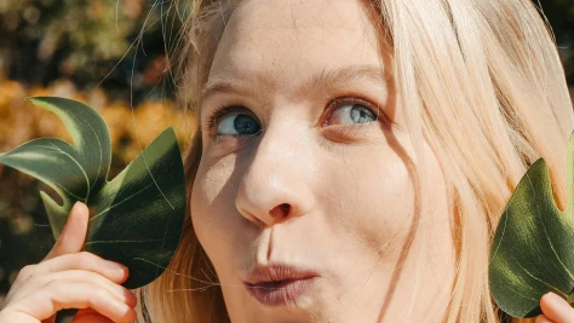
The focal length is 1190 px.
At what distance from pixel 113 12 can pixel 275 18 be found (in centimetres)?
1208

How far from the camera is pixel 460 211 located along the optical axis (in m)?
1.53

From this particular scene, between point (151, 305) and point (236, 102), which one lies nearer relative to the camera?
point (236, 102)

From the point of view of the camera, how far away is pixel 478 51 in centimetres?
160

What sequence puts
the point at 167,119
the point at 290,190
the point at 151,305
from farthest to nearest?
the point at 167,119 > the point at 151,305 > the point at 290,190

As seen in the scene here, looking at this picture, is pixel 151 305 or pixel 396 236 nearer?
pixel 396 236

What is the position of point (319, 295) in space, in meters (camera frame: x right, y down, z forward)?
(0.04, 0.16, 1.45)

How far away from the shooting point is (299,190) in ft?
4.78

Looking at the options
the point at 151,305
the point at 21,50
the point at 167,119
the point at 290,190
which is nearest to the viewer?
the point at 290,190

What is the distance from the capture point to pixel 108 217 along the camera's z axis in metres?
1.69

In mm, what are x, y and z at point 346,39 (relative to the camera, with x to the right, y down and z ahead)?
(77, -157, 1533)

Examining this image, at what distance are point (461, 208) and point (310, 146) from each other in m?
0.21

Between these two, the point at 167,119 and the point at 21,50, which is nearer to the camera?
the point at 167,119

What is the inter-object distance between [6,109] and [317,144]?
11.7m

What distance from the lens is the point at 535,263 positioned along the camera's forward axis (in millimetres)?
1417

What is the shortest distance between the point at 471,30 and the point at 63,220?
65 cm

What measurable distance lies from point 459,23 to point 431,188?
244mm

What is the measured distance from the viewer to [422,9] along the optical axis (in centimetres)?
156

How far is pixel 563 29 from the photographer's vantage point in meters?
17.2

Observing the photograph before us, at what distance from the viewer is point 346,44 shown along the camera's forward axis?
1.53 meters

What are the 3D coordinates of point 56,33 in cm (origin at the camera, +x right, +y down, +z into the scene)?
(-266, -148, 1391)

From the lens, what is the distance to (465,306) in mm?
1540

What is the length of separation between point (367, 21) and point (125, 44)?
12532 mm
